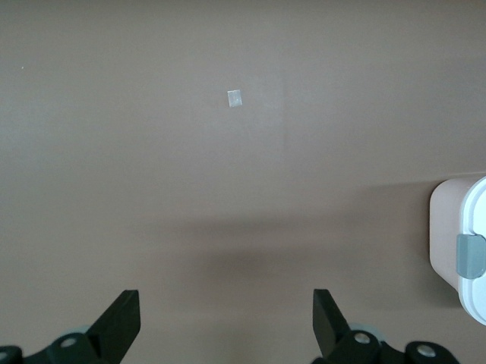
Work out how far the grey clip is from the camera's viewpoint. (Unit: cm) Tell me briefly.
It's roughly 42 cm from the lens.
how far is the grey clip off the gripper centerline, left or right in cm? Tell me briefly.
I'd say 33 cm to the right.
